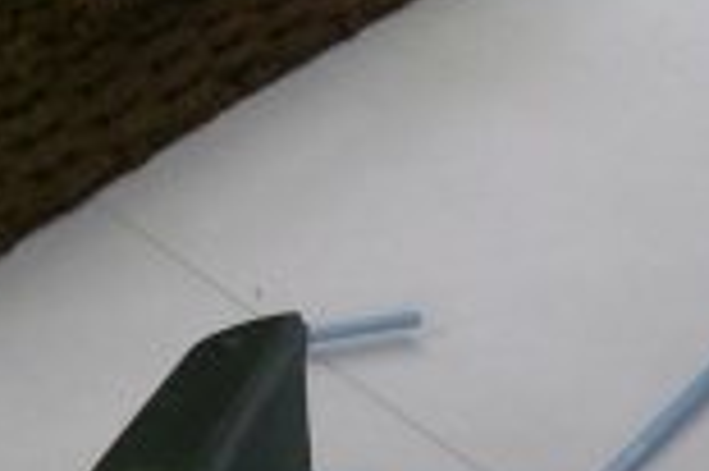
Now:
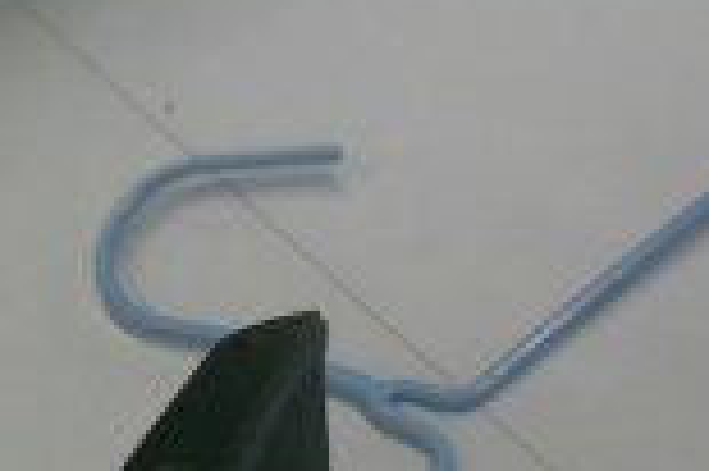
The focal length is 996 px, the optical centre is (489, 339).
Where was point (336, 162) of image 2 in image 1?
[415, 327]
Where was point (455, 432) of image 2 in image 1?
out of view
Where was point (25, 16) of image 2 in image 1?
[121, 227]
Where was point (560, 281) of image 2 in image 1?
[632, 413]
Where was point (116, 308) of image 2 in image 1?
out of view
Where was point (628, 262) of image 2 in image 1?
[694, 391]
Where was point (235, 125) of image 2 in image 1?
[318, 304]
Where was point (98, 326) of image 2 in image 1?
out of view
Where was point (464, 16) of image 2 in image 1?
[514, 191]
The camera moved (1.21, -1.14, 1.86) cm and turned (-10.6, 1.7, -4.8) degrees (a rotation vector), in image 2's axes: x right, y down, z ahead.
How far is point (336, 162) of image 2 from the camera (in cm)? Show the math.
Same point in image 1: (415, 327)
Lens distortion: small
Without the rotation = (415, 327) rotated by (10.6, -1.7, 4.8) degrees = (393, 132)
Disparity in x = 393 - 336 = 57 px
Pixels from centre = 393 - 489 = -96 px
Depth = (focal length · move right - pixels from centre · move ahead) / disparity = (996 · 1.21 - (-96) · 1.86) / 57 = (1205.16 - (-178.56)) / 57 = 1383.72 / 57 = 24.3 cm
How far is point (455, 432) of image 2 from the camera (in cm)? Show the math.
Same point in image 1: out of view, so can't triangulate
Depth ≈ 20.8 cm
